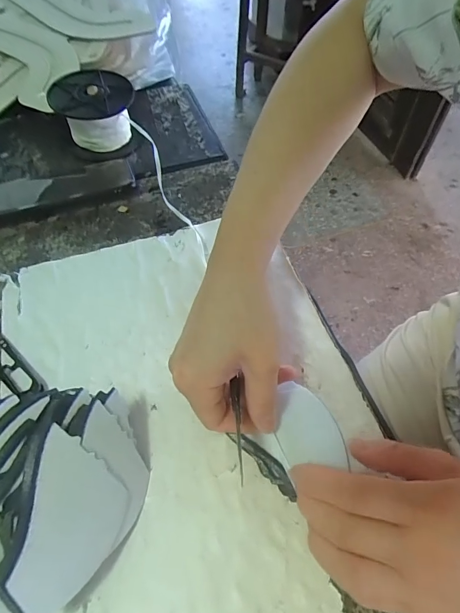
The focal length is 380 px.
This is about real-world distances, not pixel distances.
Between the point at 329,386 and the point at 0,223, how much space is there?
360 millimetres

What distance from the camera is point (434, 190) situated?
161.7 centimetres

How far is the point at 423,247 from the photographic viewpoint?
140.5cm

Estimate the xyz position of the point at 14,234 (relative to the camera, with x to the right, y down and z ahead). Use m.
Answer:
(-0.219, -0.073, 0.387)

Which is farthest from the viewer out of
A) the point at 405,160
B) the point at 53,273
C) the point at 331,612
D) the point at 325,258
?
the point at 405,160

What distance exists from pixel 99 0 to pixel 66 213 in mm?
403

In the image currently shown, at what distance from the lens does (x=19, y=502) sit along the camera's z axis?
0.204m

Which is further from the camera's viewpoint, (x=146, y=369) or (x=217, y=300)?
(x=146, y=369)

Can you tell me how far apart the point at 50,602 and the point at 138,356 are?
16.0cm

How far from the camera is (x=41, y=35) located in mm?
533

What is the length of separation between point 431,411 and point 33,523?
0.381 metres

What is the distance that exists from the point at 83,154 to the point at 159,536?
42.2 centimetres

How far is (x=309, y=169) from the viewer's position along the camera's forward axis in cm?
27.8

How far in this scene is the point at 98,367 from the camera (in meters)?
0.303

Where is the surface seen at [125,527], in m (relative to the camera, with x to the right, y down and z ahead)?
(-0.064, 0.135, 0.232)

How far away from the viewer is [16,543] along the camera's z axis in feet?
0.639

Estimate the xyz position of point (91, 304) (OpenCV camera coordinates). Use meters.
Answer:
(-0.123, -0.002, 0.338)

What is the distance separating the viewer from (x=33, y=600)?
0.193 m

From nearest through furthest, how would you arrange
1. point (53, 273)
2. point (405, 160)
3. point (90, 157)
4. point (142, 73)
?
point (53, 273)
point (90, 157)
point (142, 73)
point (405, 160)

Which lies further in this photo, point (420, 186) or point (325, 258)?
point (420, 186)

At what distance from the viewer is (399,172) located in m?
1.624

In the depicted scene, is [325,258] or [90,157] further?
[325,258]

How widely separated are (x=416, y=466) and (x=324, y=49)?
28.6 centimetres
